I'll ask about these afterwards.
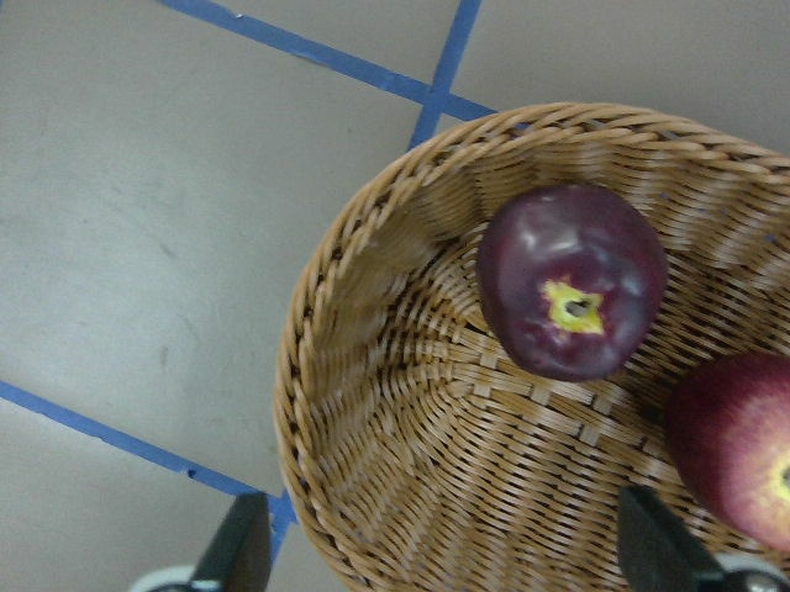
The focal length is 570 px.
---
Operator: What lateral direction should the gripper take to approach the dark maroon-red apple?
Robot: Right
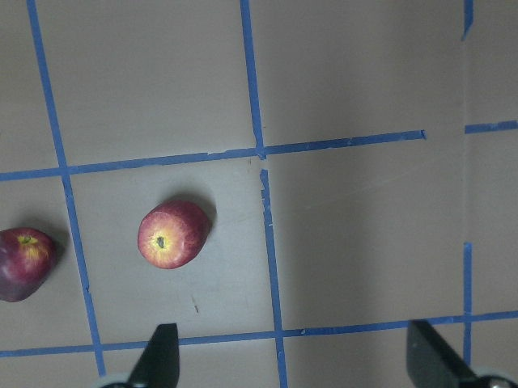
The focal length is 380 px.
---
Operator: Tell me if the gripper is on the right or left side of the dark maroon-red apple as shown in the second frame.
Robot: Right
